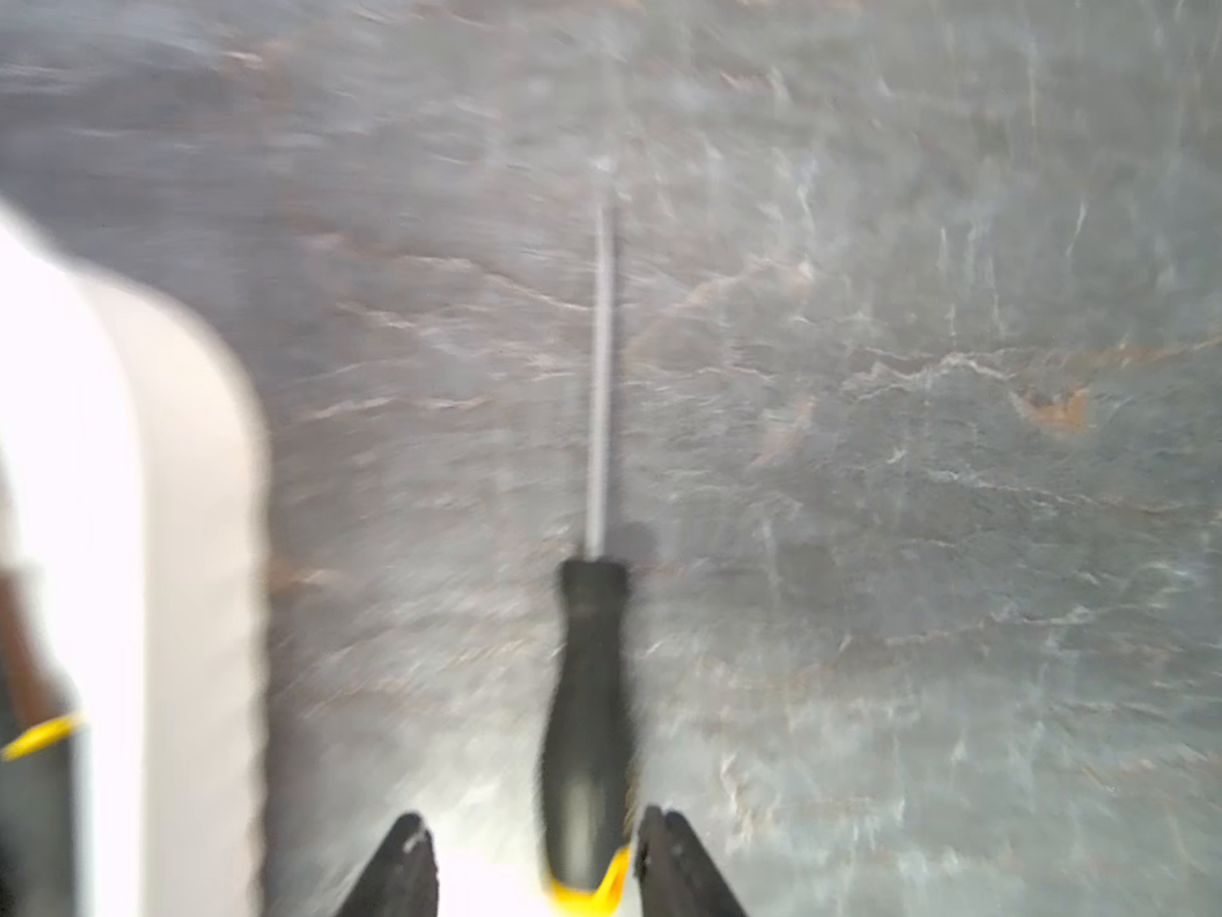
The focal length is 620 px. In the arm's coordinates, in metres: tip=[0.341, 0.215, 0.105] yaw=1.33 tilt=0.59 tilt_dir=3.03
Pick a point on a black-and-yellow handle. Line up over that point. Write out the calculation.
Black-and-yellow handle: pixel (587, 753)
Going straight down, the gripper lands at: (555, 746)
Gap right in the picture ≈ 0.008 m
Gap up in the picture ≈ -0.001 m
Picture right, in the arm's axes = (cos(yaw), sin(yaw)) = (cos(1.33), sin(1.33)) = (0.238, 0.971)
Picture up, in the arm's axes = (-sin(yaw), cos(yaw)) = (-0.971, 0.238)
Move = gap right * picture right + gap up * picture up = 0.008 * (0.238, 0.971) + (-0.001) * (-0.971, 0.238) = (0.003, 0.008) m
Target = tip + move = (0.341, 0.215) + (0.003, 0.008) = (0.344, 0.223) m
Distance to move = sqrt(0.003^2 + 0.008^2) = 0.009 m
Lined up before the move (within 0.02 m)? 0.009 < 0.02, so yes
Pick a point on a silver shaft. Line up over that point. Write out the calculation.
Silver shaft: pixel (605, 203)
Going straight down, the gripper lands at: (555, 746)
Gap right in the picture ≈ 0.014 m
Gap up in the picture ≈ 0.151 m
Picture right, in the arm's axes = (cos(yaw), sin(yaw)) = (cos(1.33), sin(1.33)) = (0.238, 0.971)
Picture up, in the arm's axes = (-sin(yaw), cos(yaw)) = (-0.971, 0.238)
Move = gap right * picture right + gap up * picture up = 0.014 * (0.238, 0.971) + 0.151 * (-0.971, 0.238) = (-0.143, 0.050) m
Target = tip + move = (0.341, 0.215) + (-0.143, 0.050) = (0.198, 0.265) m
Distance to move = sqrt((-0.143)^2 + 0.050^2) = 0.151 m
Lined up before the move (within 0.02 m)? 0.151 >= 0.02, so no
